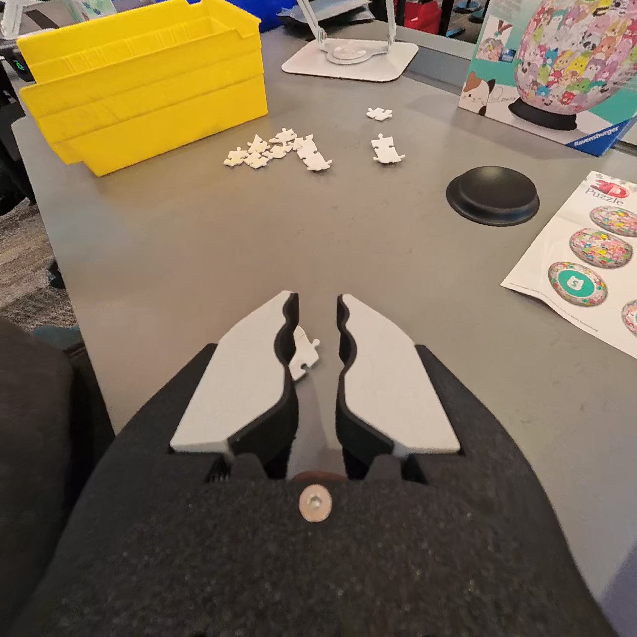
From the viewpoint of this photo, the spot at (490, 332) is 21.1 cm away.
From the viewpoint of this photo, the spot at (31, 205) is 152.8 cm away.
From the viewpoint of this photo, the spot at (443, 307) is 22.6 cm away.
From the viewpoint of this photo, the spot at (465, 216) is 27.6 cm away.
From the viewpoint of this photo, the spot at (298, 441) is 18.2 cm away.
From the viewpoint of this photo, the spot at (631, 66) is 25.4 cm away.
